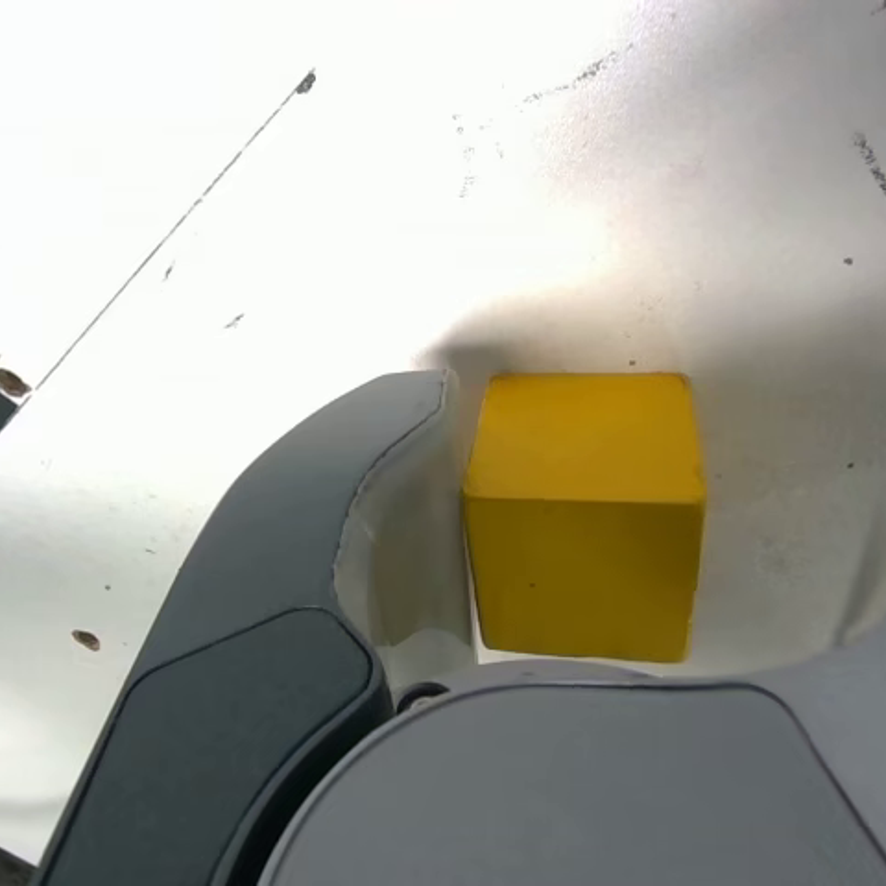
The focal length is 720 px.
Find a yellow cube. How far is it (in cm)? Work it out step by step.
Position in the image: (586, 488)
Opposite edges: (466, 518), (702, 518)
Size in the image = 702 - 466 = 236 px
Real size ~ 3.8 cm
Depth = focal length * real size / size in the image = 720 * 3.8 / 236 = 11.6 cm
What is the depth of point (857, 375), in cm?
13.8
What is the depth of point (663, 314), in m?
0.137
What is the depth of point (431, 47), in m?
0.117
